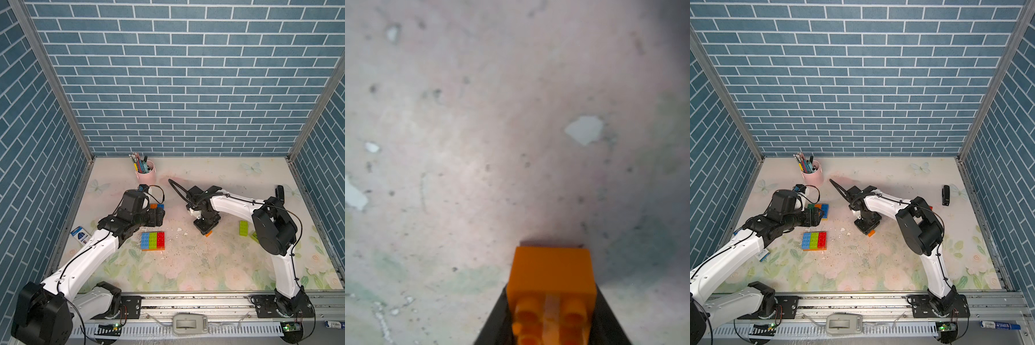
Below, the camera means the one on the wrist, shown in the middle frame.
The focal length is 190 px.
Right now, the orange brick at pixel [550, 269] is 25 millimeters from the gripper tips.
